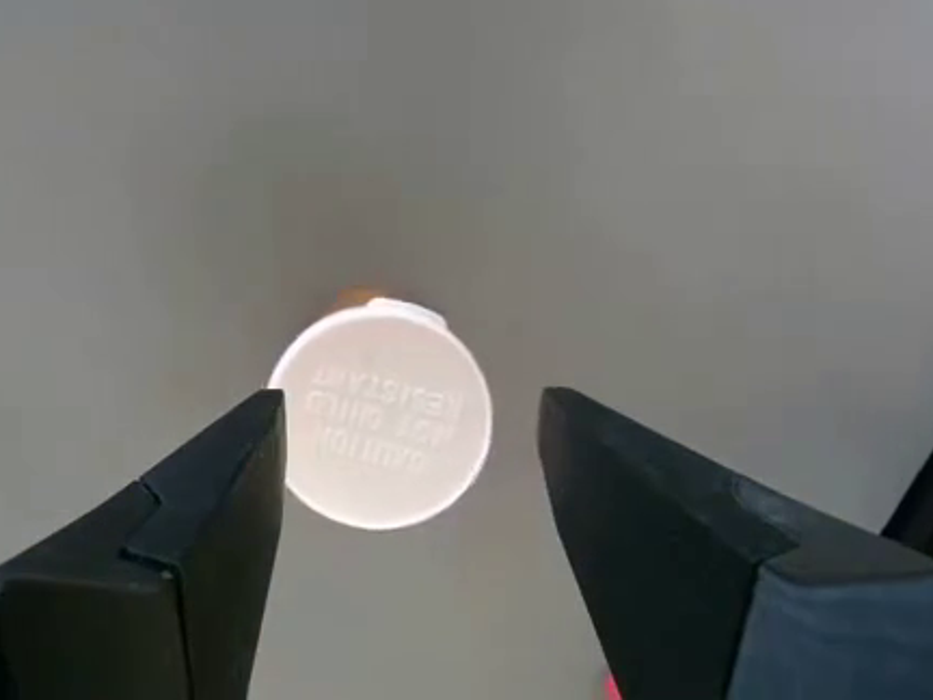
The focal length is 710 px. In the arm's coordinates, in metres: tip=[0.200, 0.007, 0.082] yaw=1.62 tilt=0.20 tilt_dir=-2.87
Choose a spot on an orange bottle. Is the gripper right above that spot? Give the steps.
Orange bottle: pixel (383, 418)
Going straight down, the gripper lands at: (426, 383)
Offset right in the picture ≈ -0.008 m
Offset up in the picture ≈ -0.008 m
Picture right, in the arm's axes = (cos(yaw), sin(yaw)) = (cos(1.62), sin(1.62)) = (-0.049, 0.999)
Picture up, in the arm's axes = (-sin(yaw), cos(yaw)) = (-0.999, -0.049)
Move = offset right × picture right + offset up × picture up = -0.008 × (-0.049, 0.999) + (-0.008) × (-0.999, -0.049) = (0.008, -0.008) m
Target = tip + move = (0.200, 0.007) + (0.008, -0.008) = (0.208, -0.001) m
Length of the move = √(0.008² + (-0.008)²) = 0.011 m
Lined up (within 0.02 m)? 0.011 < 0.02, so yes
